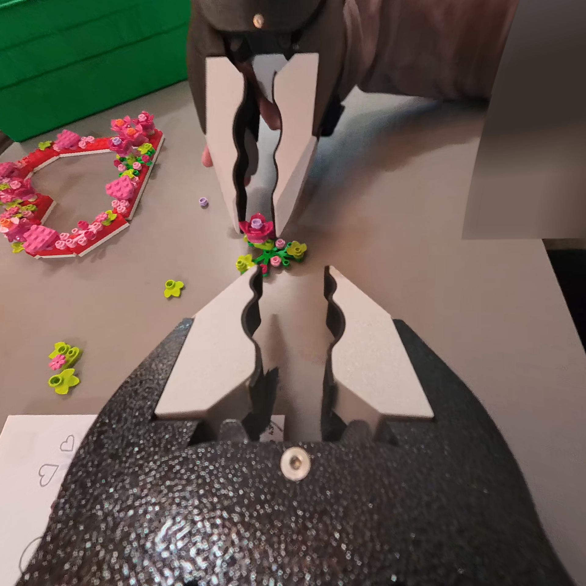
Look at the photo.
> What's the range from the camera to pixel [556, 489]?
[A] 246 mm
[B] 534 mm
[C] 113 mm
C
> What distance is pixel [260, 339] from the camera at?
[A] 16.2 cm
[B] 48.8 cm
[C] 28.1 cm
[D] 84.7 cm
A
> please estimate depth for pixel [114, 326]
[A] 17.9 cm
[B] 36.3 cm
A
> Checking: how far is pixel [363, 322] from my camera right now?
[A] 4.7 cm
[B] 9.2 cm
B
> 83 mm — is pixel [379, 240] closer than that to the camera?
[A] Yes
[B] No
B
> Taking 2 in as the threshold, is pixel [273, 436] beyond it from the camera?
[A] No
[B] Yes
B
